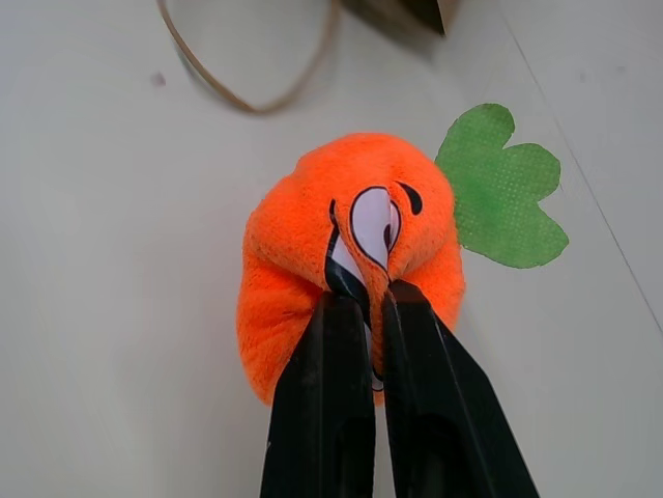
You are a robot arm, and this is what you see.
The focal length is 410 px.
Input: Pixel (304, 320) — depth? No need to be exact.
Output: Approximately 0.10 m.
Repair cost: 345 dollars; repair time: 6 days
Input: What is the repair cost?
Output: 345 dollars
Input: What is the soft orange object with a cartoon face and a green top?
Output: A plush carrot toy
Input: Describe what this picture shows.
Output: A black gripper is pinching an orange plush toy with a cartoon face and a green leafy top over a pale surface, with a thin brown loop and part of a brown object near the top.
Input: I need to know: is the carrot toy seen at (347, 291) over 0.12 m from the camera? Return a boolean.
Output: False
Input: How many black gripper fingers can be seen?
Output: Two
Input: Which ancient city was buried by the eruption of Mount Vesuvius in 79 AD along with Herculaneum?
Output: Pompeii was buried along with Herculaneum.
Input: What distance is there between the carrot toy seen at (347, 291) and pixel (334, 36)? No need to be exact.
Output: 0.19 m or so.
